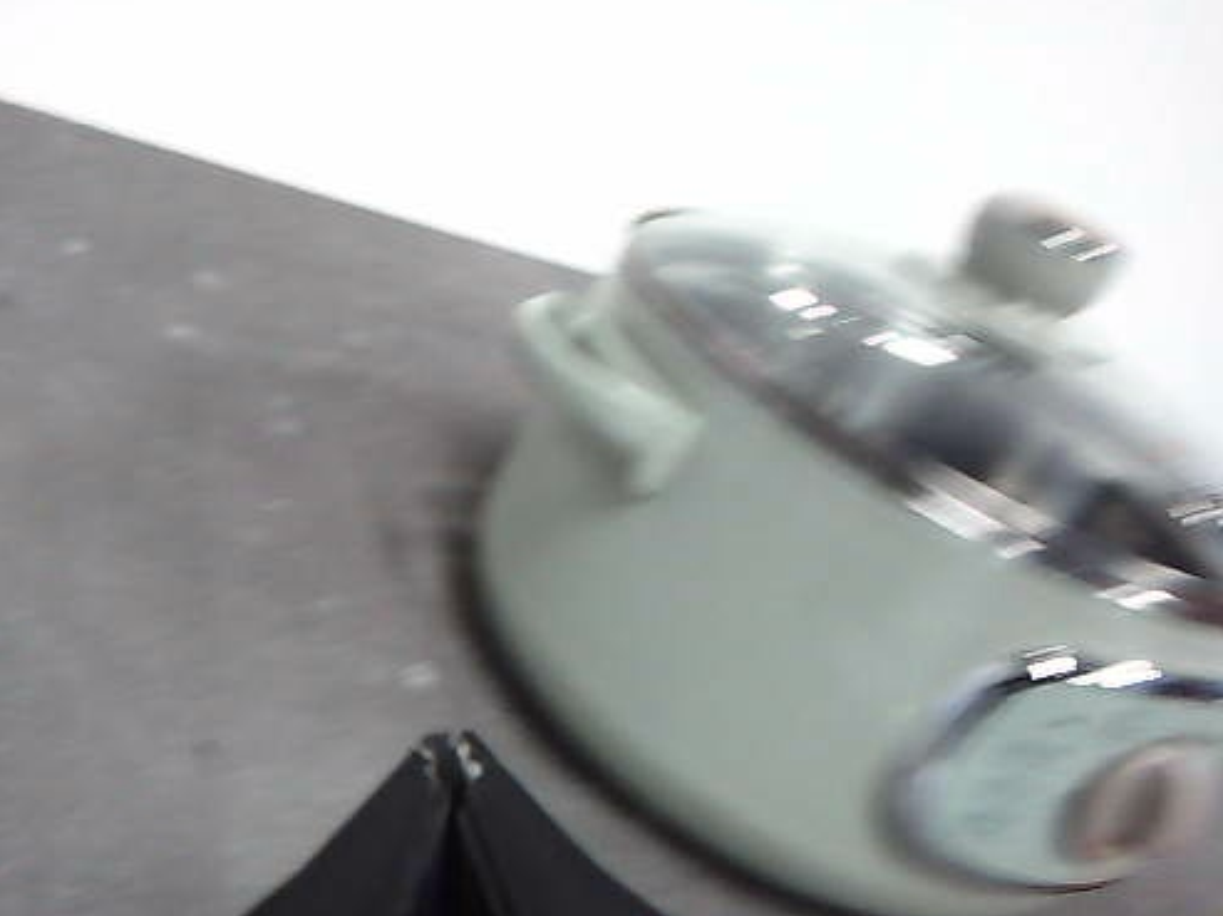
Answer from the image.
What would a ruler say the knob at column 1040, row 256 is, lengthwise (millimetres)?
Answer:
41
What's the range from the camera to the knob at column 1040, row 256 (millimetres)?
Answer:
333
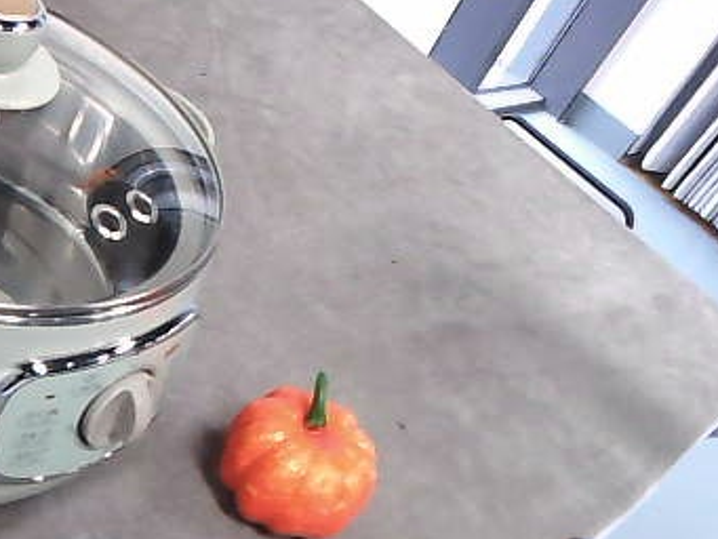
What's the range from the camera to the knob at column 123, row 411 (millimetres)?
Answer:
397
